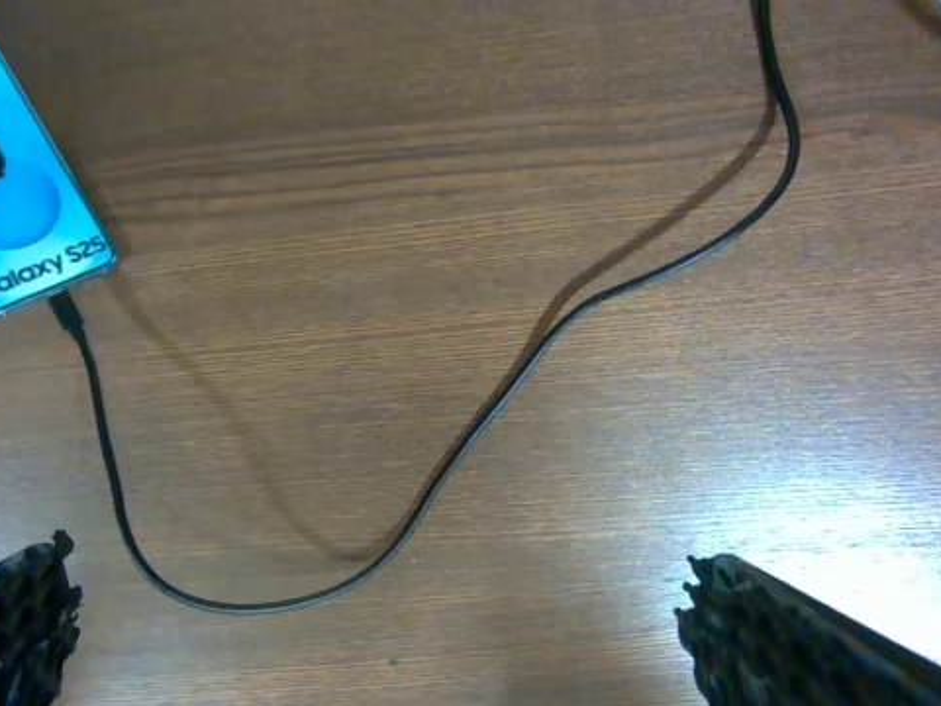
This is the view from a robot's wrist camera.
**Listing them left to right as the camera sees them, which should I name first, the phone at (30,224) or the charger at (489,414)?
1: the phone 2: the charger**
1

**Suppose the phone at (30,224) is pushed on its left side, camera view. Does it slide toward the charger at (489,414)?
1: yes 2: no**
1

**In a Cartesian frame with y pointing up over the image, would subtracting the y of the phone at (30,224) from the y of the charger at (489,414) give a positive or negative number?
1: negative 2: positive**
1

